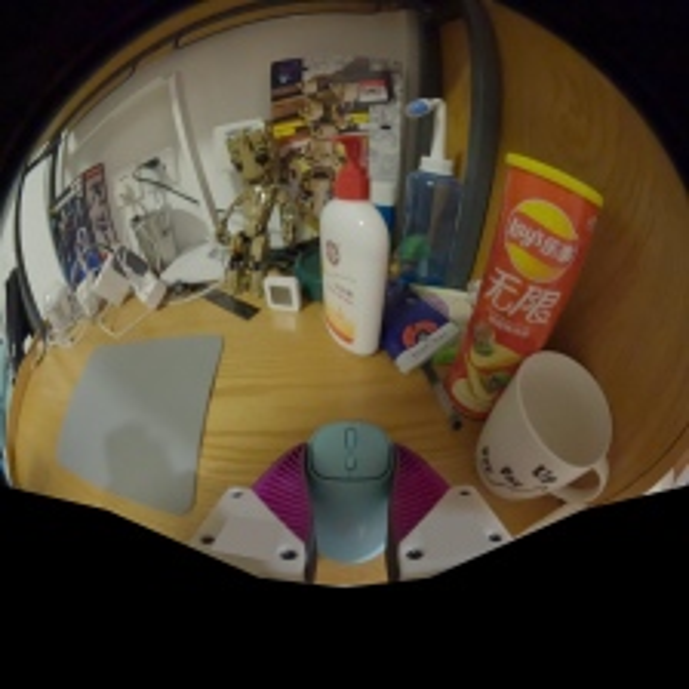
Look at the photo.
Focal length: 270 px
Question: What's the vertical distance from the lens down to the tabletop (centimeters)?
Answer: 20.6 centimeters

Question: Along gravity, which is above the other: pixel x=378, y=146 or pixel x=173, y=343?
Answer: Pixel x=378, y=146

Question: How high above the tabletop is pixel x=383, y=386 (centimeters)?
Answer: 0.0 centimeters

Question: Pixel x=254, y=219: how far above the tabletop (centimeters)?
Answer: 9.4 centimeters

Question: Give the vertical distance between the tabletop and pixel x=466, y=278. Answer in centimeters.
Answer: 3.9 centimeters

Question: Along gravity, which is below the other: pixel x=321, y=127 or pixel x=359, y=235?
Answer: Pixel x=359, y=235

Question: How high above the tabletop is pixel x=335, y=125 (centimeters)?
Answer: 22.3 centimeters

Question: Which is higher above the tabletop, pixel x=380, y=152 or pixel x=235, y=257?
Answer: Pixel x=380, y=152

